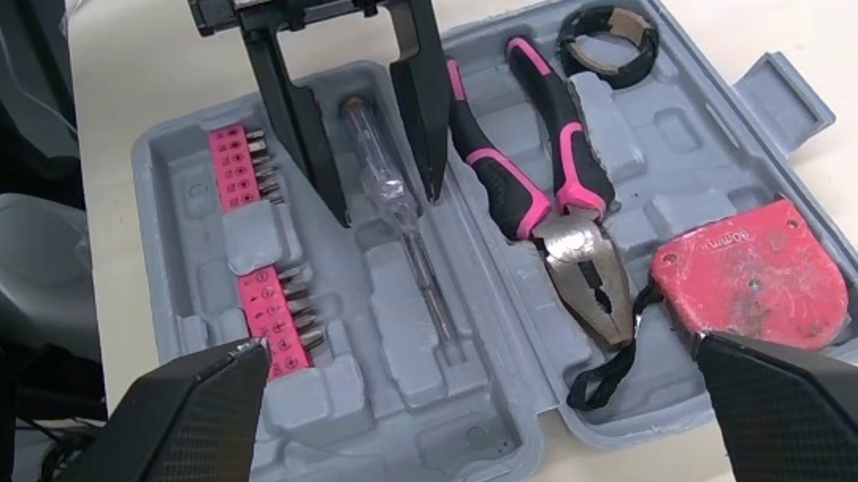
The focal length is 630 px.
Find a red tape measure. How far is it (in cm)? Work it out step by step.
Position in the image: (744, 278)
Endpoints: (679, 320), (831, 259)
Size in the image = sqrt((831 - 679)^2 + (320 - 259)^2) = 164 px
Physical size ≈ 5.6 cm
Depth = focal length * physical size / size in the image = 630 * 5.6 / 164 = 21.5 cm
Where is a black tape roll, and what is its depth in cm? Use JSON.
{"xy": [609, 42], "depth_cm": 28.9}
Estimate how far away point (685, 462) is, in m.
0.208
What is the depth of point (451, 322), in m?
0.230
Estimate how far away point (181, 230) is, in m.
0.271
